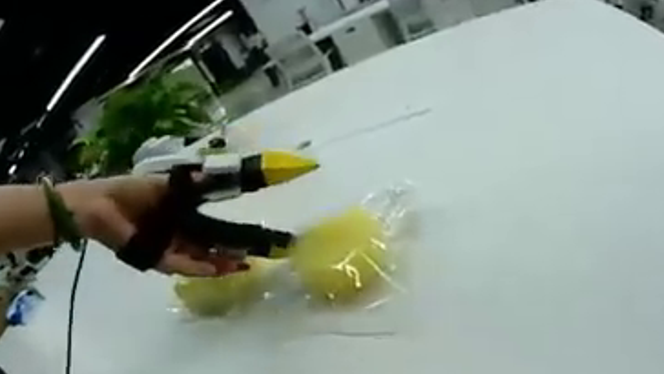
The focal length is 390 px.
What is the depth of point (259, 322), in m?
0.363
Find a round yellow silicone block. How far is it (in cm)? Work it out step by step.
Location: (342, 254)
Edge pixels: (301, 281), (383, 234)
Size in the image = √((383 - 301)² + (281 - 234)²) = 95 px
True size ≈ 8.1 cm
Depth = focal length × true size / size in the image = 390 × 8.1 / 95 = 33.3 cm
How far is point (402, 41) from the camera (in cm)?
292.9
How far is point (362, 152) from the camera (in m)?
0.542
